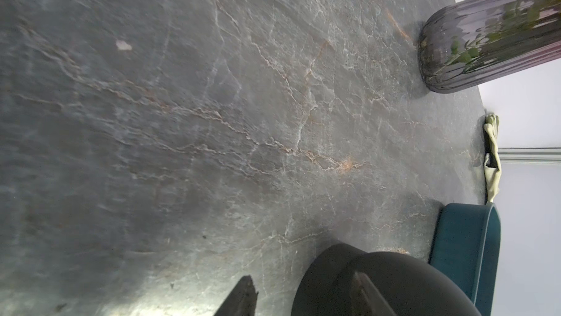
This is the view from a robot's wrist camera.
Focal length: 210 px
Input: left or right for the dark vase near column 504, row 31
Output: right
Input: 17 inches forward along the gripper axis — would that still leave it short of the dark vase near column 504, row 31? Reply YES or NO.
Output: NO
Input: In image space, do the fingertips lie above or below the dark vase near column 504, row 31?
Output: below
